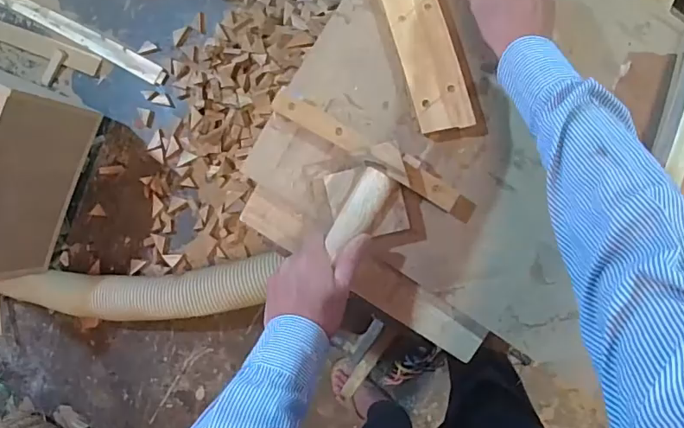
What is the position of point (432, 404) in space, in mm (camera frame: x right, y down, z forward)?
(264, 541, 1451)

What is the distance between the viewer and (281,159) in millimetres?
639

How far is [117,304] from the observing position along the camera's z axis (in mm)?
1521

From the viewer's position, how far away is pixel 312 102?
632 mm

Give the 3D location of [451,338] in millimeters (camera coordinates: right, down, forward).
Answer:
(135, 149, 627)

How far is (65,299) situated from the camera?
1.623 meters

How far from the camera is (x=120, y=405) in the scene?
1571 mm

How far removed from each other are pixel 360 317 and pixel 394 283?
0.956 ft

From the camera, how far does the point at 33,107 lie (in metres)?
1.208

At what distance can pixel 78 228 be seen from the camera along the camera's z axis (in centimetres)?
164.6

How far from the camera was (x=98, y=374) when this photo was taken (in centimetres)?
159.6

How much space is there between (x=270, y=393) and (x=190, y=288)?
1074 mm

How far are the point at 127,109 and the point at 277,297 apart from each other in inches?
49.88

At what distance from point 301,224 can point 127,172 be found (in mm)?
1145

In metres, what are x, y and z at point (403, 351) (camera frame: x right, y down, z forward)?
(0.098, 0.216, 0.820)

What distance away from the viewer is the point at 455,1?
2.002 feet
